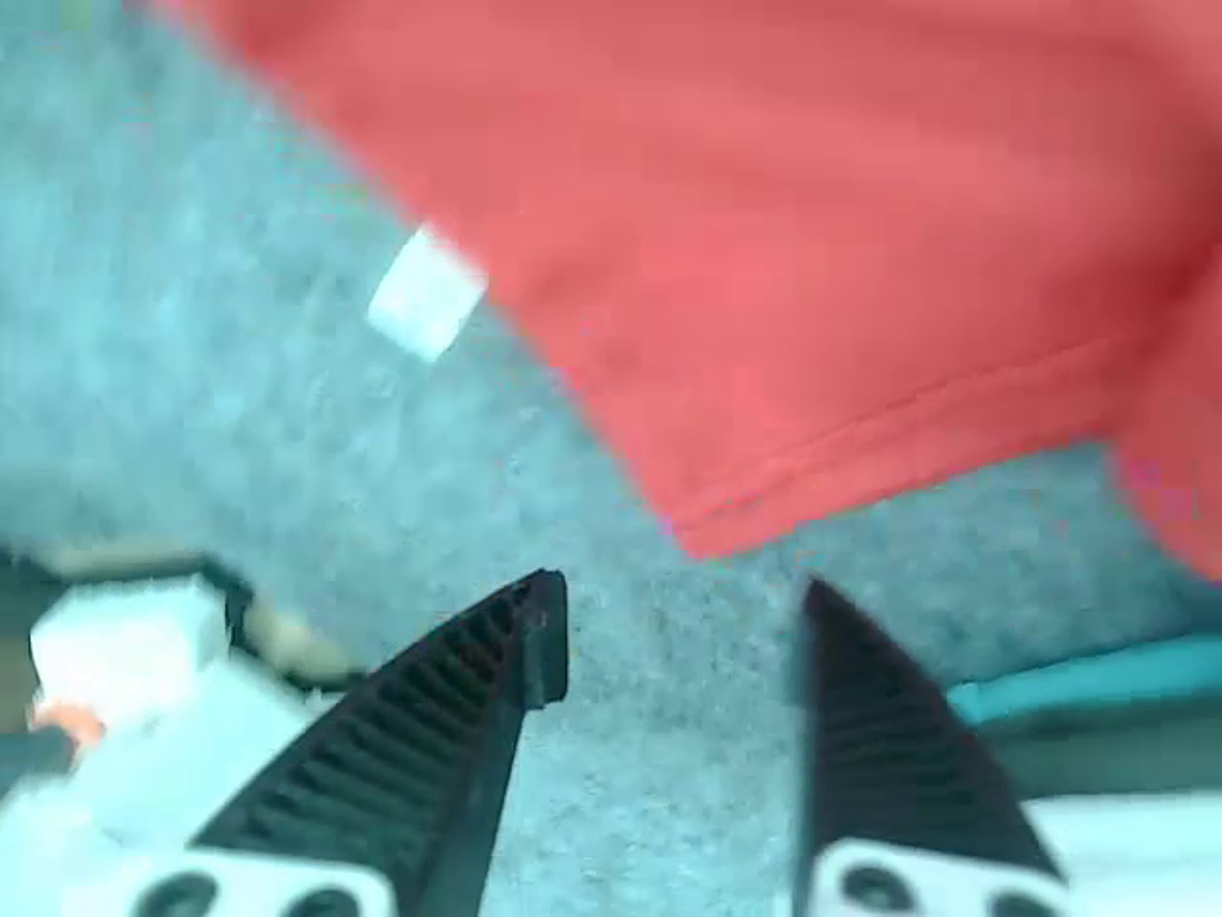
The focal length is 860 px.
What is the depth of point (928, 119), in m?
0.135
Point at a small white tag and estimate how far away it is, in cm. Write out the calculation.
Pixel: (430, 291)
Endpoints: (388, 269), (464, 320)
Size in pixels = sqrt((464 - 388)**2 + (320 - 269)**2) = 92 px
True size ~ 1.7 cm
Depth = focal length * true size / size in pixels = 860 * 1.7 / 92 = 15.9 cm
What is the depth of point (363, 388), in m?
0.187
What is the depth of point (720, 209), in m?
0.150
